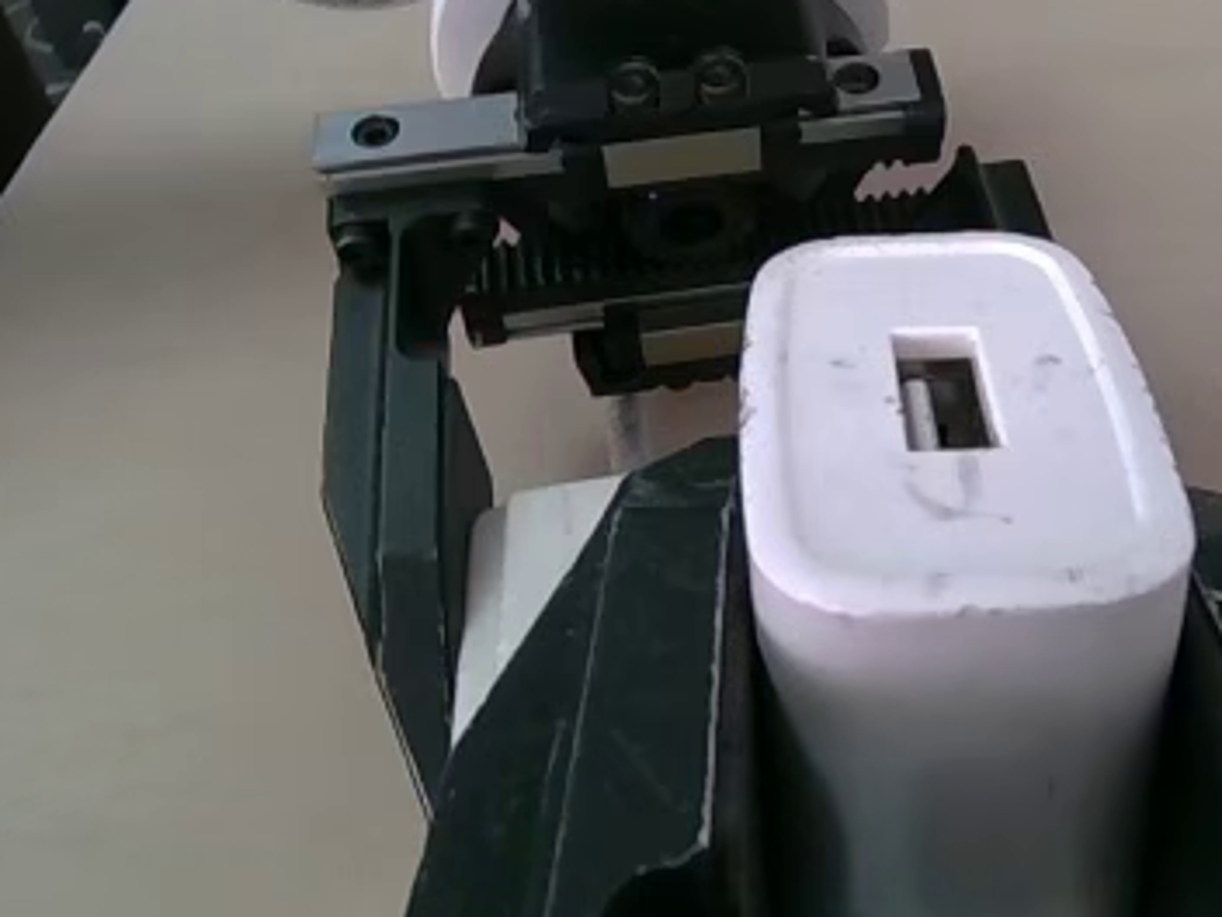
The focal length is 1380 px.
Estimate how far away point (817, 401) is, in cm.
7.7
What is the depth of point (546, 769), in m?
0.062
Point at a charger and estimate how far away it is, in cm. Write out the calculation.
Pixel: (949, 543)
Edge pixels: (772, 694), (1164, 694)
Size in the image = 1164 - 772 = 392 px
Actual size ≈ 2.0 cm
Depth = focal length × actual size / size in the image = 1380 × 2.0 / 392 = 7.0 cm
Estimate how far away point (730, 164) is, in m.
0.159
